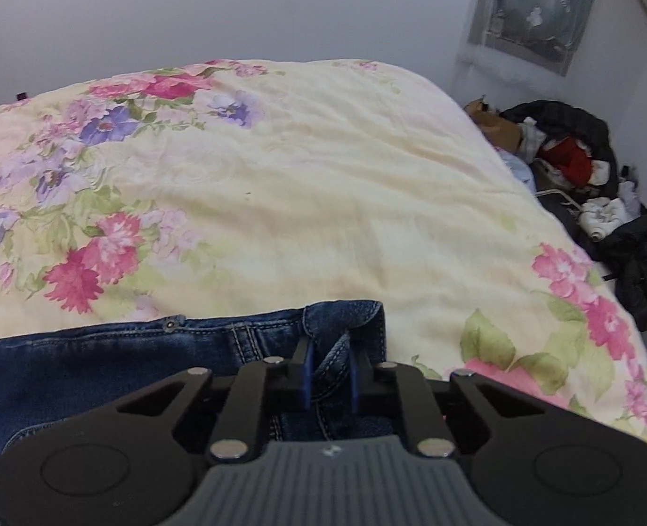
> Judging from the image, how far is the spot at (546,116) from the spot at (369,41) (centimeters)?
103.5 centimeters
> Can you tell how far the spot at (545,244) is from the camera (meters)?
0.286 meters
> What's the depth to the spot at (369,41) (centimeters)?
147.5 centimeters
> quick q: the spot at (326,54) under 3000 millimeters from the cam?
yes
